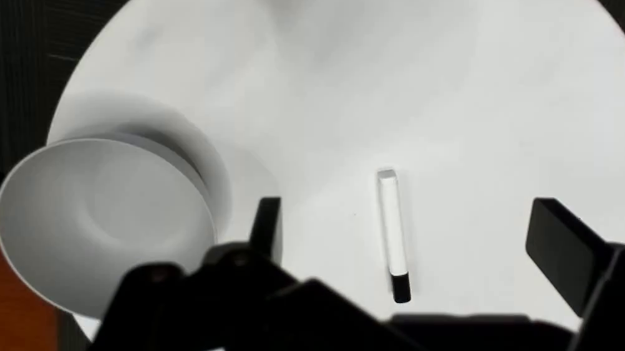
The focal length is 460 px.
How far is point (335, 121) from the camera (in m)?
0.40
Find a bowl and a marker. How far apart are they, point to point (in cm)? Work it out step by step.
Bowl: at (108, 217), depth: about 42.7 cm
Marker: at (393, 230), depth: about 43.1 cm
Gap in the image plane: about 26.7 cm
Depth gap = 43.1 - 42.7 = 0.4 cm
Distance = sqrt(gap in the image plane^2 + depth gap^2) = sqrt(26.7^2 + 0.4^2) = 26.7 cm
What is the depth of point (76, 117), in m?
0.39
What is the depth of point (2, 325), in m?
1.35
